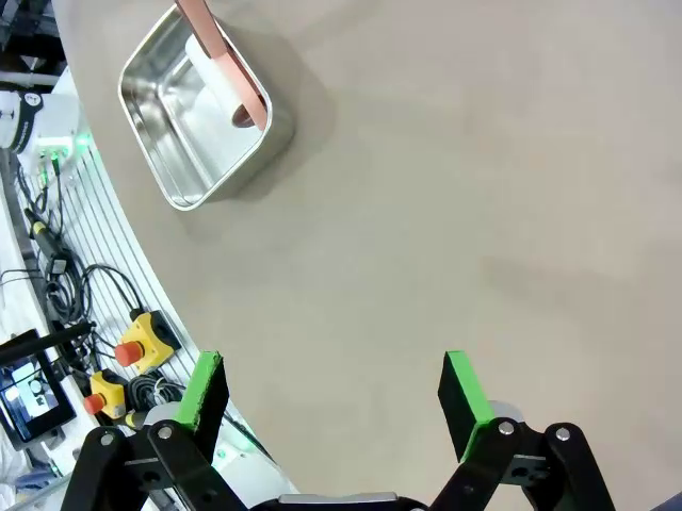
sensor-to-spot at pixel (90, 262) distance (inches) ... 26.2
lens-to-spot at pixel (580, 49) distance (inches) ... 8.9
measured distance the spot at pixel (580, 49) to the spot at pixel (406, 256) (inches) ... 8.6
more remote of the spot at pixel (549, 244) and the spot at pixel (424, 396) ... spot at pixel (424, 396)
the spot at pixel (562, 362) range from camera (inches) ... 10.5
